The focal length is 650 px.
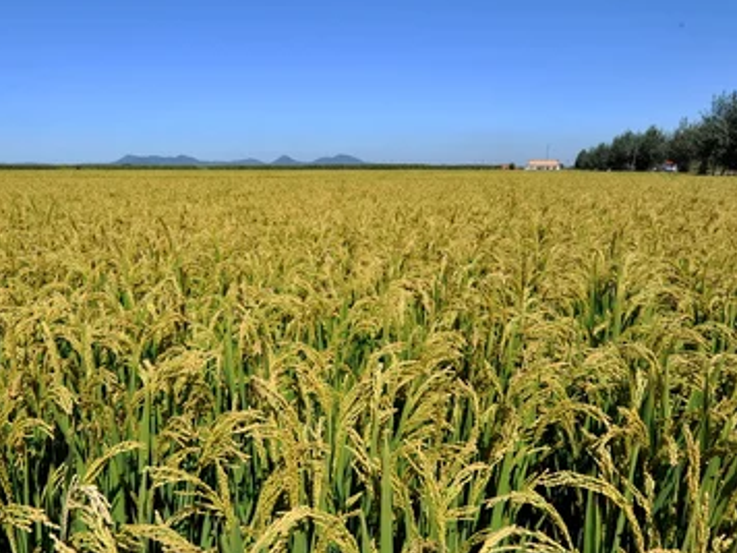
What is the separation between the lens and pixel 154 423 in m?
2.70

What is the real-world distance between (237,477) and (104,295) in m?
2.06

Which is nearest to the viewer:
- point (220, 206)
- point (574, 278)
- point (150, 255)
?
point (574, 278)

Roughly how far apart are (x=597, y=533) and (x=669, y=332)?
1539 mm

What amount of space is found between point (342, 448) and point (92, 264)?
4497mm

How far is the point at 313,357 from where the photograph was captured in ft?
9.15

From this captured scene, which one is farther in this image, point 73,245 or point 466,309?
point 73,245

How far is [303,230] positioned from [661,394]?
22.5ft

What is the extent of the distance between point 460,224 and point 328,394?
26.0 feet

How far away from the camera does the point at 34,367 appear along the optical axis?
2.55m

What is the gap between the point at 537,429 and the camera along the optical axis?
243cm

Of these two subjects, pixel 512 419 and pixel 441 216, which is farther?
pixel 441 216

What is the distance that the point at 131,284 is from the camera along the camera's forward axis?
5.02m

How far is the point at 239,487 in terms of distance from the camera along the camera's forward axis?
8.41 feet

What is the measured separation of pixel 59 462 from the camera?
2716 mm

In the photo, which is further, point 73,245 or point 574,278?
point 73,245

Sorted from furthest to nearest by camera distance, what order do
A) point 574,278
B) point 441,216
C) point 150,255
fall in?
point 441,216, point 150,255, point 574,278

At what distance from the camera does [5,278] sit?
5.54 m

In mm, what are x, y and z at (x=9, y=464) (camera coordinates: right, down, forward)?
(-1329, 699, 2245)

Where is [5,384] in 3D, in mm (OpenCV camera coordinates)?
(-1505, 446, 2516)

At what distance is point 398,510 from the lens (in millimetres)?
2188

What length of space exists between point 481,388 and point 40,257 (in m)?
4.65

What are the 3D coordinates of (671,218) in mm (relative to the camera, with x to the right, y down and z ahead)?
(5648, -1088, 13005)
